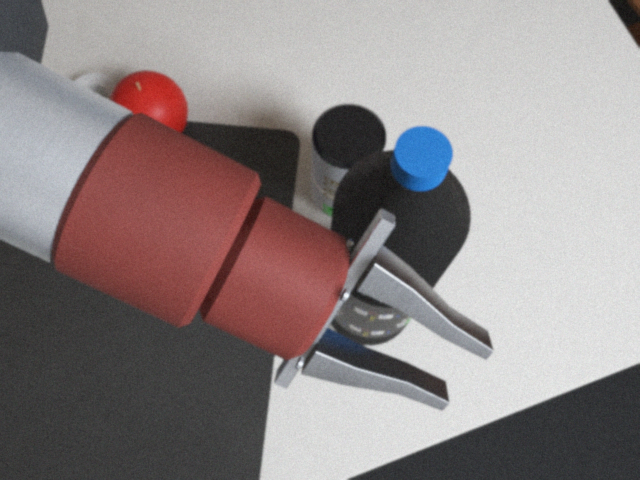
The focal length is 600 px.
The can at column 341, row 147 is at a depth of fifty-two centimetres.
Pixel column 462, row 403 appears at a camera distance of fifty-seven centimetres.
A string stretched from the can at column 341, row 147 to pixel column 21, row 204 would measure thirty-six centimetres.
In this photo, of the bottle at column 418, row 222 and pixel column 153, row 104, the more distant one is pixel column 153, row 104.
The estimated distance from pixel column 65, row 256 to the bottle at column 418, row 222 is twenty centimetres.
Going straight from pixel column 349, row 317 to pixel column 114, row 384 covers twenty-four centimetres.
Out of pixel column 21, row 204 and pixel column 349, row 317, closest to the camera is pixel column 21, row 204.
